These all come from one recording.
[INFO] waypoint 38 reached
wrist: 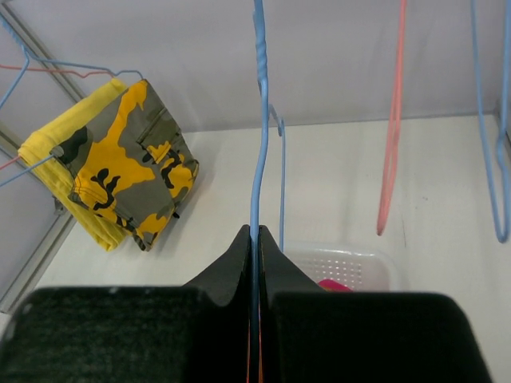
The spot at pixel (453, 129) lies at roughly 662 mm from the camera.
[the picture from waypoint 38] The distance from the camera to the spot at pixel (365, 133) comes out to 728 mm.
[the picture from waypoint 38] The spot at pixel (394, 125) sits 718 mm from the camera.
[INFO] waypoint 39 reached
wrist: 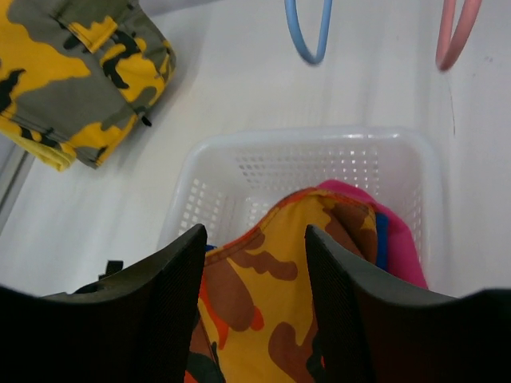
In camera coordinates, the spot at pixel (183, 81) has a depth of 595 mm.
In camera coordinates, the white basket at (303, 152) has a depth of 330 mm.
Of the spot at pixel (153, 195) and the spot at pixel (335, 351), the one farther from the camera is the spot at pixel (153, 195).
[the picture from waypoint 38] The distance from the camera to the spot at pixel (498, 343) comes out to 417 mm.
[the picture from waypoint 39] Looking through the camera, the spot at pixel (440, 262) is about 244 mm away.
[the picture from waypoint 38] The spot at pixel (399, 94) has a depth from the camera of 678 mm.
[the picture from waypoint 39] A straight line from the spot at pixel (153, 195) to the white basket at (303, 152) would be 290 mm long.
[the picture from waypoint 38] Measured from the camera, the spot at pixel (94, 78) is 874 mm away.
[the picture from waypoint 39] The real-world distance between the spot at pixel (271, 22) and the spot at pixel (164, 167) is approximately 326 mm.
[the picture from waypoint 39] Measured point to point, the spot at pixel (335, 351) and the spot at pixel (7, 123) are 488 mm apart.
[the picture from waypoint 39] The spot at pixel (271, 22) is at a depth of 566 mm.
